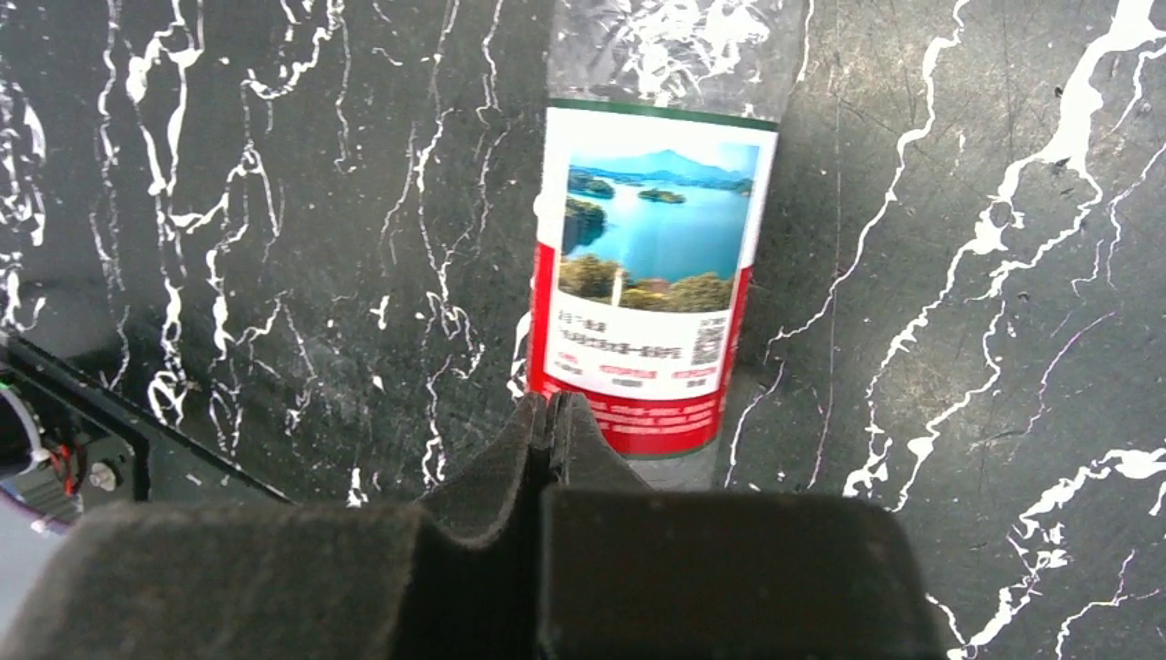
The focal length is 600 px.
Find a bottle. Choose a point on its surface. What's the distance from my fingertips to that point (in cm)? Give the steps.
Where the fingertips would meet: at (550, 405), depth ~ 14.9 cm
Bottle: at (670, 69), depth ~ 18.9 cm
Ahead = object depth - fingertip depth = 18.9 - 14.9 = 4.0 cm
Right of the fingertips ~ 3.6 cm
Down from the fingertips ~ -10.2 cm
Distance = sqrt(ahead**2 + right**2 + down**2) = sqrt(4.0**2 + 3.6**2 + (-10.2)**2) = 11.5 cm
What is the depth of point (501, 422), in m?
0.254
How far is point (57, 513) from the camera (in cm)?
42.0
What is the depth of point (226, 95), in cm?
25.6
